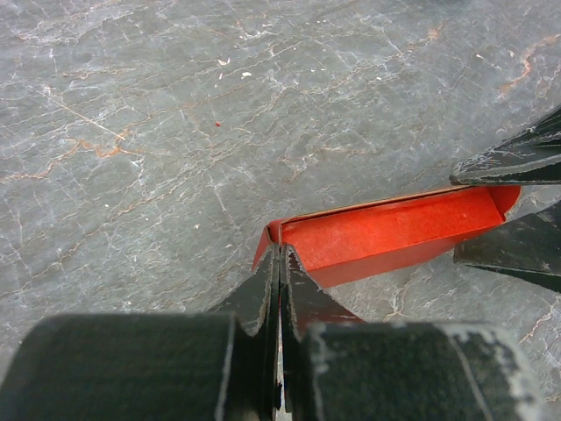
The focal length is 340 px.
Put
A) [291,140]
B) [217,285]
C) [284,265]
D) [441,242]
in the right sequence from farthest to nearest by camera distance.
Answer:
[291,140] > [217,285] > [441,242] > [284,265]

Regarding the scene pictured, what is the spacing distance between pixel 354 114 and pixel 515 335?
0.697 feet

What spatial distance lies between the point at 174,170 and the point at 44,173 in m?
0.09

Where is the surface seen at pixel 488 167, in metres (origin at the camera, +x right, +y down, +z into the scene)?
(0.093, -0.020, 0.157)

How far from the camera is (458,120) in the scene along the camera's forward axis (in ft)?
1.07

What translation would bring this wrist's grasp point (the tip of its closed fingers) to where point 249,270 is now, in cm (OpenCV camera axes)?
(-2.2, 2.0, 7.9)

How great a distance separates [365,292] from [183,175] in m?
0.15

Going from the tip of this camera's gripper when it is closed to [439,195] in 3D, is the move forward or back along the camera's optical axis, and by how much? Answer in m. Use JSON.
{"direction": "forward", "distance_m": 0.032}

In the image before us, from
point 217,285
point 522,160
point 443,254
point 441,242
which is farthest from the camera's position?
point 443,254

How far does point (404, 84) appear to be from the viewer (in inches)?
13.35

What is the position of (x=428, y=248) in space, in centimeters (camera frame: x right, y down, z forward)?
(7.9, 2.1, 19.1)

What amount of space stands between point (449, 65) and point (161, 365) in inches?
16.49

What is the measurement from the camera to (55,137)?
252 mm

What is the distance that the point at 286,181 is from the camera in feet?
0.87

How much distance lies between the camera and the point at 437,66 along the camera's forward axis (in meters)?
0.36

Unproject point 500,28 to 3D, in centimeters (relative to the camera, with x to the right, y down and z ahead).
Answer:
(26.2, -22.4, 41.6)

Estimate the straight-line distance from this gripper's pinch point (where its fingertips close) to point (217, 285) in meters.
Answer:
0.09

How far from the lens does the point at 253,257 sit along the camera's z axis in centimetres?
23.3

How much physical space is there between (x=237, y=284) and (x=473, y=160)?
0.15 meters

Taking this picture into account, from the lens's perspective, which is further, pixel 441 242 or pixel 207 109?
pixel 207 109

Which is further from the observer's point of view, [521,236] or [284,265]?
[521,236]

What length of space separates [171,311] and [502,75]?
0.41 metres

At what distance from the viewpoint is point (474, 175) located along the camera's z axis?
0.518ft

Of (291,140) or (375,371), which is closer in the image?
(375,371)

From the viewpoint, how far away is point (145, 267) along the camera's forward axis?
21.9cm

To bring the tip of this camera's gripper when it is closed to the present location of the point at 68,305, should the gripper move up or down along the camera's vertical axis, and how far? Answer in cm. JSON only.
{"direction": "down", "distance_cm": 3.6}

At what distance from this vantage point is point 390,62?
35.1cm
